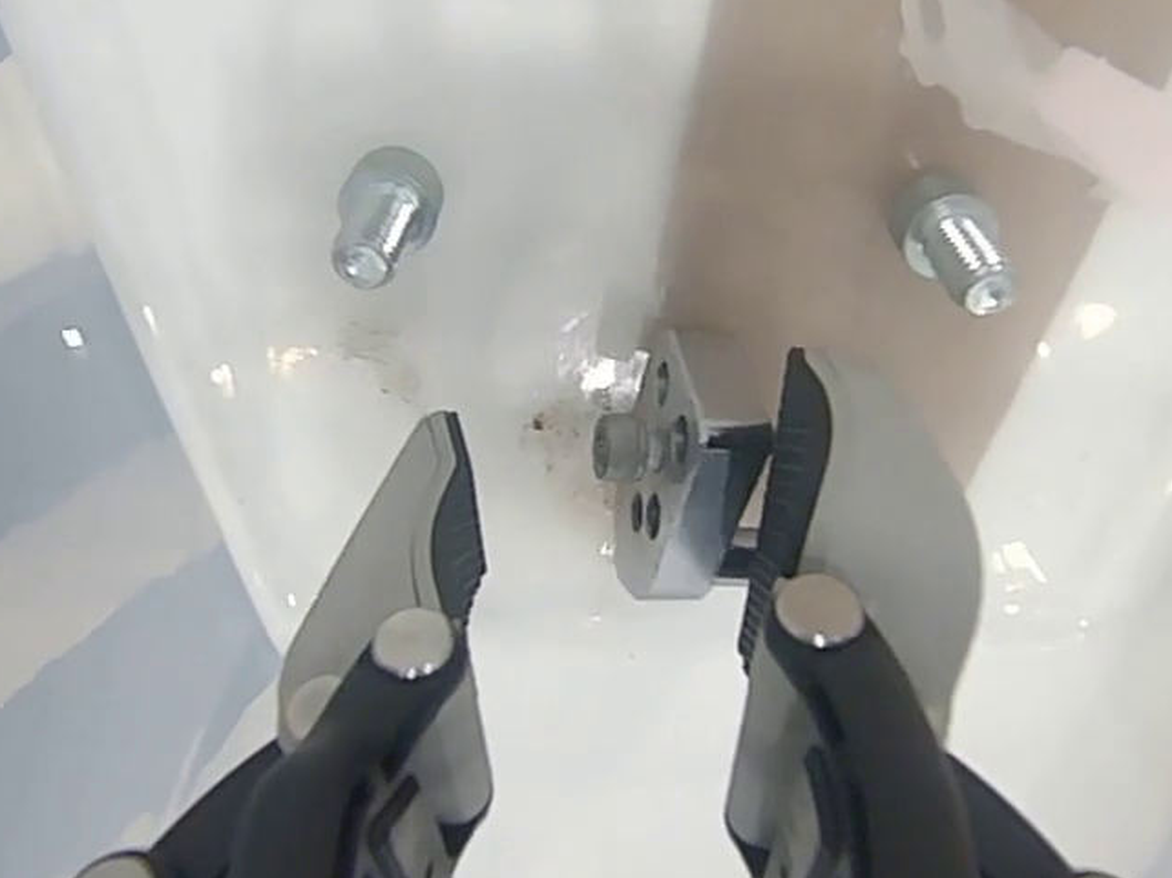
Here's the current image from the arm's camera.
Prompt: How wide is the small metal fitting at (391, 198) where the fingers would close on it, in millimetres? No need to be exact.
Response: The small metal fitting at (391, 198): about 13 millimeters.

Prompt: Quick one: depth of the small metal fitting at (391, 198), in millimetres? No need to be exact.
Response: I'd estimate 113 millimeters.

